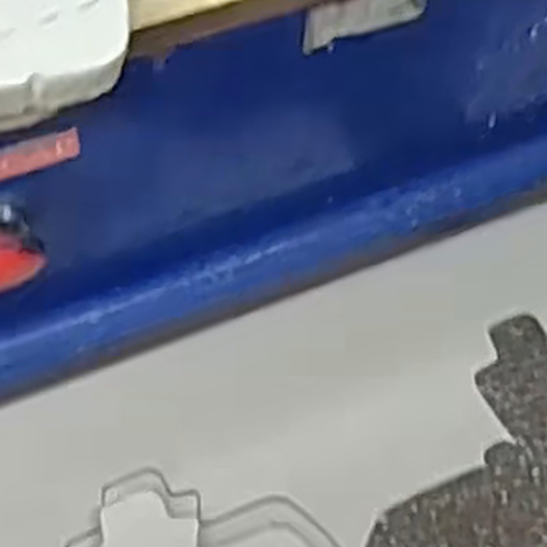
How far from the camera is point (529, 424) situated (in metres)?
0.658

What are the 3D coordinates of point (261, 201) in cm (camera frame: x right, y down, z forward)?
(-0.6, -3.6, 51.3)

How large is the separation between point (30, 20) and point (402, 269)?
1.372ft

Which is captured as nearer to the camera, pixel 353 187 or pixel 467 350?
pixel 353 187

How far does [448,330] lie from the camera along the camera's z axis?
0.672 meters

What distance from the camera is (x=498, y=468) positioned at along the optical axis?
644 mm

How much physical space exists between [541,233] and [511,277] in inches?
1.58

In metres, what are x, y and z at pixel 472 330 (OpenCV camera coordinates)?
(0.126, 0.035, 0.676)

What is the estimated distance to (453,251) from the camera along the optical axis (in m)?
0.695

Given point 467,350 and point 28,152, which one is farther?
point 467,350

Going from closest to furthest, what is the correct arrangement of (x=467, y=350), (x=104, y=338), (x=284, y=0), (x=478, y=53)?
(x=284, y=0) → (x=478, y=53) → (x=104, y=338) → (x=467, y=350)

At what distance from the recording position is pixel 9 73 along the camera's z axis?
299mm

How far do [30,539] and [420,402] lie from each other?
24.7 cm

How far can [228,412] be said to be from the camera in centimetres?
65.6

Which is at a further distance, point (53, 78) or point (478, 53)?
point (478, 53)

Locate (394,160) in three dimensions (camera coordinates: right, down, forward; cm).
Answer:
(6.2, -5.8, 53.4)

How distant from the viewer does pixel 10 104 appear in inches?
11.97

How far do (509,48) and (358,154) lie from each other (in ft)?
0.300

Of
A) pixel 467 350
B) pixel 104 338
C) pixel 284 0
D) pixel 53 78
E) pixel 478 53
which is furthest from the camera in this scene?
pixel 467 350

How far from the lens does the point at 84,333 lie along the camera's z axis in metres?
0.517

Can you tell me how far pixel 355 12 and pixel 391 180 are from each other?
0.570 feet

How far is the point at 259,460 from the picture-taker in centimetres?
64.7

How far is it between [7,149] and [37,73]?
0.264ft
